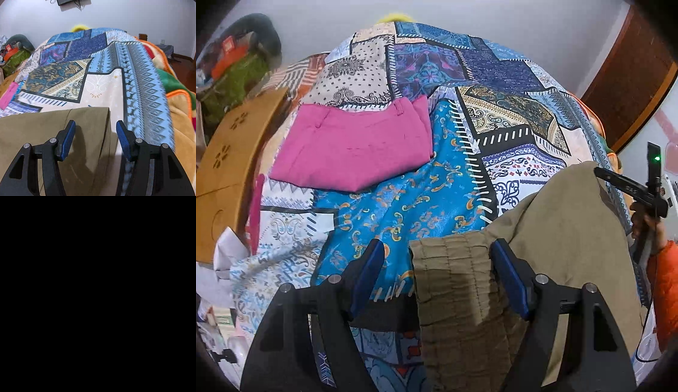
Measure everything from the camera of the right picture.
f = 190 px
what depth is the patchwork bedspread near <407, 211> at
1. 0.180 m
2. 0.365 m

1.

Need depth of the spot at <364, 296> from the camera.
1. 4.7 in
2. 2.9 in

2.

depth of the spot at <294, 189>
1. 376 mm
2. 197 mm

2.

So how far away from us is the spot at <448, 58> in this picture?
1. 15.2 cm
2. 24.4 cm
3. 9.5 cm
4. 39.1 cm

4.

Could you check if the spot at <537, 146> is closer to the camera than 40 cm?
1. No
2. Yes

2.

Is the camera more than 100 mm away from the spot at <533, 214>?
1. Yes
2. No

1.

